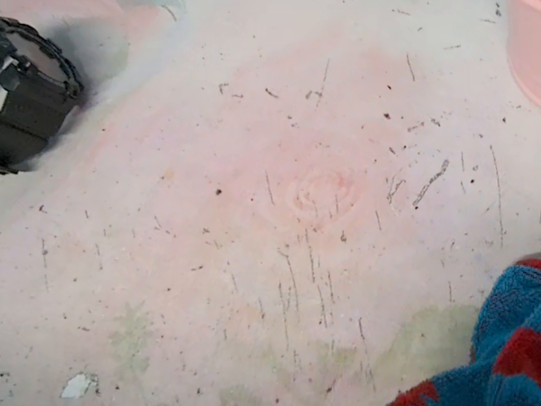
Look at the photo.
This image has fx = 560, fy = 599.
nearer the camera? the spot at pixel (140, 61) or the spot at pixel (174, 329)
the spot at pixel (174, 329)
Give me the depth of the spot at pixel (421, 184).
27.2 cm
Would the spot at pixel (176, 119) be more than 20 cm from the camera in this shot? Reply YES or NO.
YES
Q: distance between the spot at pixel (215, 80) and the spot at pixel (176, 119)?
3.1 cm
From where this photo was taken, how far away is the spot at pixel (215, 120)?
34.0 cm
